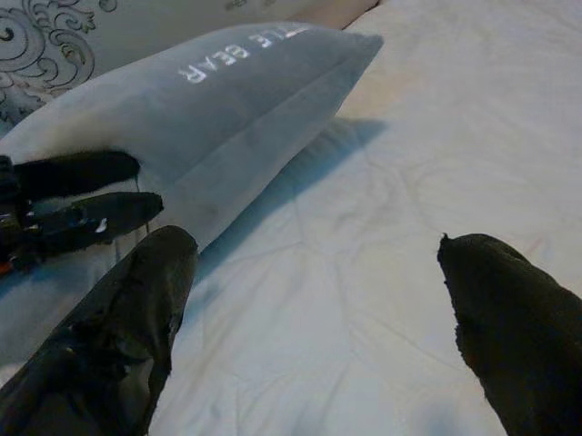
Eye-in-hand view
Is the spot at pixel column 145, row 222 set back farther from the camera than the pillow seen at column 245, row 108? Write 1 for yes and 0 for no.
0
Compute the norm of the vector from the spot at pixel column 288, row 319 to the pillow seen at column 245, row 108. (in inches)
Approximately 6.9 in
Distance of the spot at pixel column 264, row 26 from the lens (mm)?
Approximately 347 mm
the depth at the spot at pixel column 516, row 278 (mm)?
Approximately 75 mm
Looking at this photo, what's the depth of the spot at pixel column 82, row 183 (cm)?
Approximately 24.2 cm
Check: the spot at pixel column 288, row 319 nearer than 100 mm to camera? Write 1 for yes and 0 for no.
0
